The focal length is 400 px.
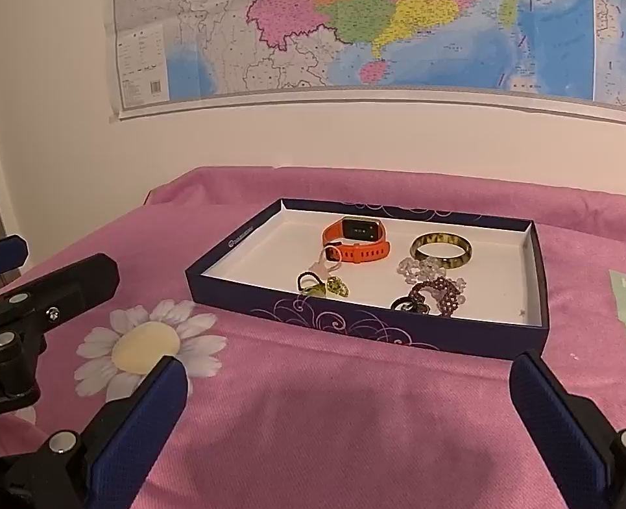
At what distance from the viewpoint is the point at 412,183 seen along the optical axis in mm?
490

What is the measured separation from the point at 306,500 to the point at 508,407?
13.4cm

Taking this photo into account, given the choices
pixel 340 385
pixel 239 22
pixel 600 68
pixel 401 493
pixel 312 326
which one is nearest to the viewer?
pixel 401 493

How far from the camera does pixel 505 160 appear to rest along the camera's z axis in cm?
44.5

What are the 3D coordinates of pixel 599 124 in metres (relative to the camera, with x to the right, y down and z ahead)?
(0.342, -0.157, 0.368)

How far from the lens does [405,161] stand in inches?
19.79

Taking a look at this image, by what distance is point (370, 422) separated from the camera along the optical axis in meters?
0.222

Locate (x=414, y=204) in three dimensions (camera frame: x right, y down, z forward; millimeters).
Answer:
(129, -64, 492)

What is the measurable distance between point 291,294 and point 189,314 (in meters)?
0.105

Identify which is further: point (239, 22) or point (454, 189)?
point (239, 22)

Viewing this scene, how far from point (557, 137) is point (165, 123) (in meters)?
0.615

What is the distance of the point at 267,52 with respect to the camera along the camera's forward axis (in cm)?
51.0

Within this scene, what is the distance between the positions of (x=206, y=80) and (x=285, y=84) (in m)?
0.145

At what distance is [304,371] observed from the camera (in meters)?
0.268

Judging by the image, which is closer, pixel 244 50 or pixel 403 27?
pixel 403 27

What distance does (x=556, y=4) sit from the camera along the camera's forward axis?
0.328 m

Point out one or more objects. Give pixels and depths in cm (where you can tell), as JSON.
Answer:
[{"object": "pale bead bracelet", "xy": [412, 267]}, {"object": "purple bead bracelet", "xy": [438, 291]}, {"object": "dark blue box lid", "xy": [370, 321], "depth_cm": 28.1}, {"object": "mottled bangle", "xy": [442, 249]}, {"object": "orange watch", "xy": [357, 242]}, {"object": "green hair tie", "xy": [324, 286]}]

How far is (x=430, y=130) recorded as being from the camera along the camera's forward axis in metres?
0.470
